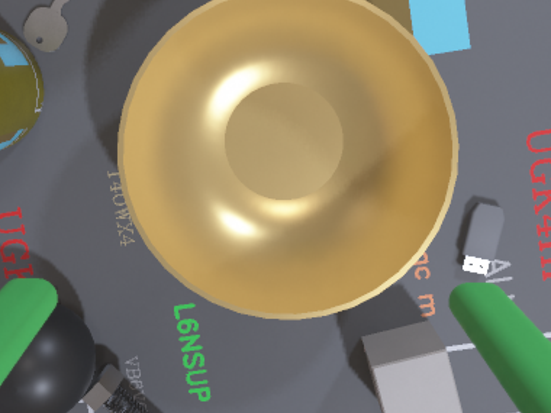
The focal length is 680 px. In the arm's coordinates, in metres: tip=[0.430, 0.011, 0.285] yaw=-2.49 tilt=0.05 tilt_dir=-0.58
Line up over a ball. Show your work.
Ball: pixel (48, 373)
Where the gripper would land: (259, 154)
Gap right in the image ≈ -0.109 m
Gap up in the image ≈ -0.108 m
Image right, in the arm's axes = (cos(yaw), sin(yaw)) = (cos(-2.49), sin(-2.49)) = (-0.795, -0.606)
Image up, in the arm's axes = (-sin(yaw), cos(yaw)) = (0.606, -0.795)
Move = gap right × image right + gap up × image up = -0.109 × (-0.795, -0.606) + (-0.108) × (0.606, -0.795) = (0.021, 0.152) m
New position = tip + move = (0.430, 0.011) + (0.021, 0.152) = (0.451, 0.163) m
Distance to move = √(0.021² + 0.152²) = 0.153 m
Lined up before the move (within 0.02 m)? 0.153 ≥ 0.02, so no
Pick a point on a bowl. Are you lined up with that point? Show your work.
Bowl: pixel (287, 151)
Where the gripper would land: (259, 154)
Gap right in the image ≈ 0.016 m
Gap up in the image ≈ 0.001 m
Image right, in the arm's axes = (cos(yaw), sin(yaw)) = (cos(-2.49), sin(-2.49)) = (-0.795, -0.606)
Image up, in the arm's axes = (-sin(yaw), cos(yaw)) = (0.606, -0.795)
Move = gap right × image right + gap up × image up = 0.016 × (-0.795, -0.606) + 0.001 × (0.606, -0.795) = (-0.012, -0.010) m
New position = tip + move = (0.430, 0.011) + (-0.012, -0.010) = (0.418, 0.001) m
Distance to move = √((-0.012)² + (-0.010)²) = 0.016 m
Lined up (within 0.02 m)? 0.016 < 0.02, so yes
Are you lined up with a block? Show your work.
Block: pixel (412, 378)
Where the gripper would land: (259, 154)
Gap right in the image ≈ 0.084 m
Gap up in the image ≈ -0.118 m
Image right, in the arm's axes = (cos(yaw), sin(yaw)) = (cos(-2.49), sin(-2.49)) = (-0.795, -0.606)
Image up, in the arm's axes = (-sin(yaw), cos(yaw)) = (0.606, -0.795)
Move = gap right × image right + gap up × image up = 0.084 × (-0.795, -0.606) + (-0.118) × (0.606, -0.795) = (-0.138, 0.043) m
New position = tip + move = (0.430, 0.011) + (-0.138, 0.043) = (0.292, 0.054) m
Distance to move = √((-0.138)² + 0.043²) = 0.145 m
Lined up (within 0.02 m)? 0.145 ≥ 0.02, so no
